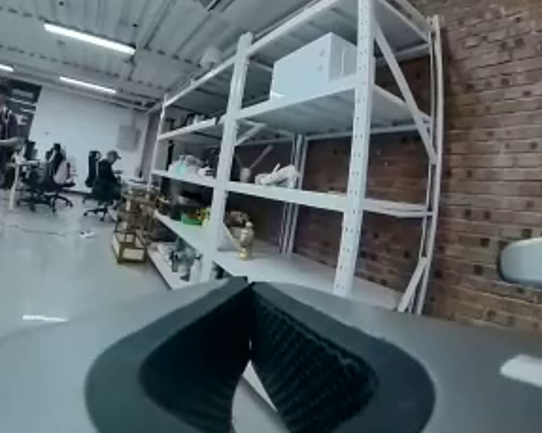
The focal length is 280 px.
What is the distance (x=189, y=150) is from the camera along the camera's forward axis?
12.705ft

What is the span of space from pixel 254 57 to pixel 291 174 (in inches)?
35.27

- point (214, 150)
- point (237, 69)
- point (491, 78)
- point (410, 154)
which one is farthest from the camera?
point (214, 150)

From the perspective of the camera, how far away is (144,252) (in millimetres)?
2961

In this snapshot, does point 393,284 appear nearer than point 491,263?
No

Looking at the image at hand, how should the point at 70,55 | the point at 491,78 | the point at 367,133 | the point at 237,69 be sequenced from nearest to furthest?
the point at 367,133
the point at 491,78
the point at 237,69
the point at 70,55

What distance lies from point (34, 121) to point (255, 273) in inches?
220.88

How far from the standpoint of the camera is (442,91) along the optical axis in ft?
4.070

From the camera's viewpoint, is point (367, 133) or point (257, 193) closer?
point (367, 133)

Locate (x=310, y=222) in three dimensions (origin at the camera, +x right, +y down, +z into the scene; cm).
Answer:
(27.0, 4.2, 197.8)

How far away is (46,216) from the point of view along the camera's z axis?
12.055 feet

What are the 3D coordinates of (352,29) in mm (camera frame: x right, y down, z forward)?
(424, -890, 1177)

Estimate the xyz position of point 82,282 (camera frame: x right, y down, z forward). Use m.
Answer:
(-1.529, 0.619, 2.121)

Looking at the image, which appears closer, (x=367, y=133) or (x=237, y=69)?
(x=367, y=133)

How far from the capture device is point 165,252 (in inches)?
105.95

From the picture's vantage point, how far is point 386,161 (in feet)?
4.992

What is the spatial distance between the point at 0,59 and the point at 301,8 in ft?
18.786

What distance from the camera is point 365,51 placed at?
0.841m

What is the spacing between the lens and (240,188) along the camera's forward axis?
58.22 inches

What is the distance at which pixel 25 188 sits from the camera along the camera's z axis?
4.083m

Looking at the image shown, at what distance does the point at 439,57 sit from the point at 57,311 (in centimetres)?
267.1

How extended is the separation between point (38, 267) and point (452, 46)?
3377mm

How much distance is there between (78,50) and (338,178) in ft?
15.824
